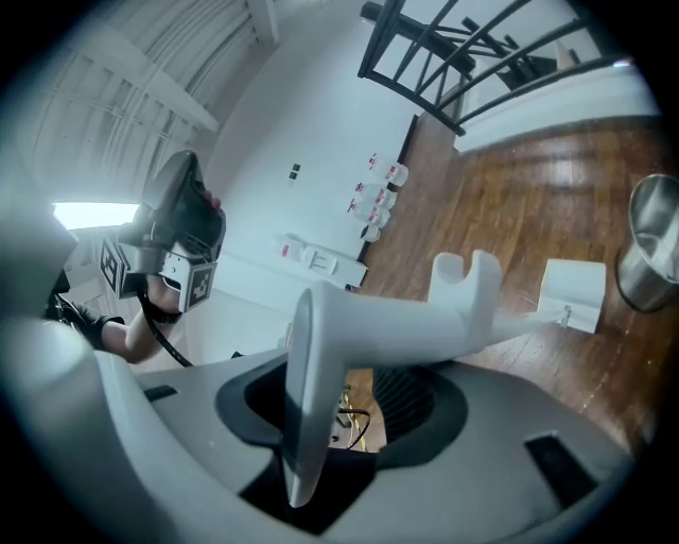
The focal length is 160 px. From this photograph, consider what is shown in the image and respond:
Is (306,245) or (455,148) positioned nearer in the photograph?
(455,148)

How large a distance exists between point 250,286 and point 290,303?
0.632 m

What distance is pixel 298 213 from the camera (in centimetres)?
210.7

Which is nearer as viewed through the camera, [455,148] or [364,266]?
[455,148]

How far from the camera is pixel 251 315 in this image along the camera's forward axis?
2321 millimetres

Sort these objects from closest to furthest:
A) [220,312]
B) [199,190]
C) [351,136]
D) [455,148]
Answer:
[199,190]
[455,148]
[351,136]
[220,312]

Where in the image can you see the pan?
(573, 291)

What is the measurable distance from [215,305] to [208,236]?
282.7 centimetres

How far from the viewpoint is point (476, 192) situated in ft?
2.485

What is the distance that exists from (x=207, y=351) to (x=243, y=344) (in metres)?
0.932

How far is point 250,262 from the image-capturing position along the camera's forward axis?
6.952ft

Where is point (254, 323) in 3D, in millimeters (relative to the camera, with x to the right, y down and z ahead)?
(-1406, 909, 2364)

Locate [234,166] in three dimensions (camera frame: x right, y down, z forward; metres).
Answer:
(-1.453, -1.414, 1.758)

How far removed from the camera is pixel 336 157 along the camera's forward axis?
1948 mm

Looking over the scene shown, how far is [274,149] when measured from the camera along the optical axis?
1.787m

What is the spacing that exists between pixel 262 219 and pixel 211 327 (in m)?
2.122

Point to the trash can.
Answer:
(650, 250)

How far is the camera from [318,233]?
2224 millimetres

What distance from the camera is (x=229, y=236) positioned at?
202.9cm
